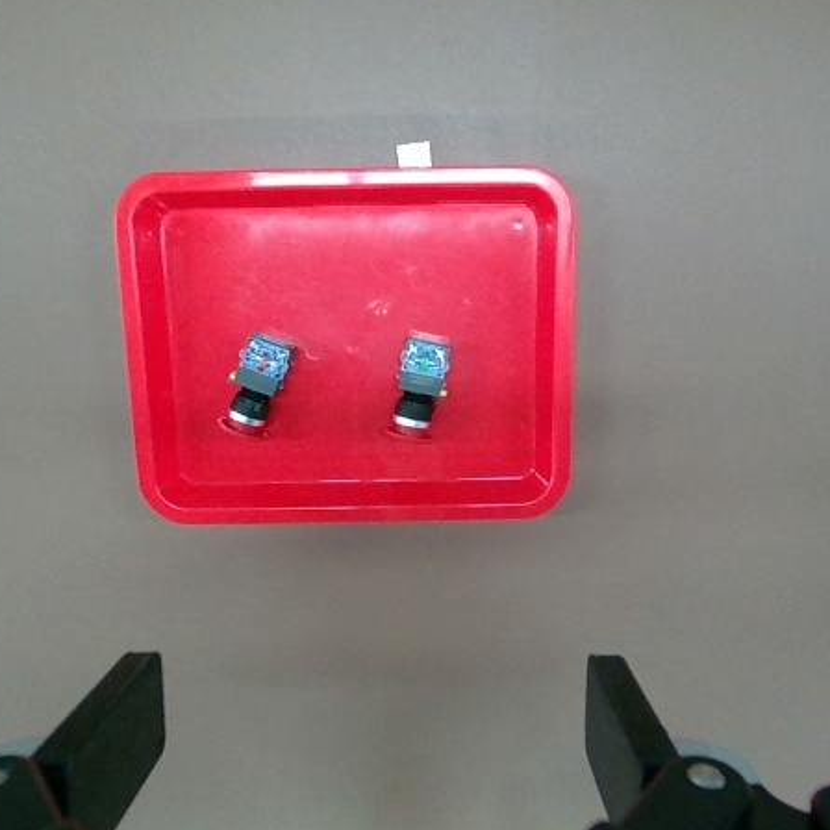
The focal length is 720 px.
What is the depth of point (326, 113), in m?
0.526
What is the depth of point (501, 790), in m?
0.632
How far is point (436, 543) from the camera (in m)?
0.589
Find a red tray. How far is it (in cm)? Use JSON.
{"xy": [336, 262], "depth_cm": 54.5}
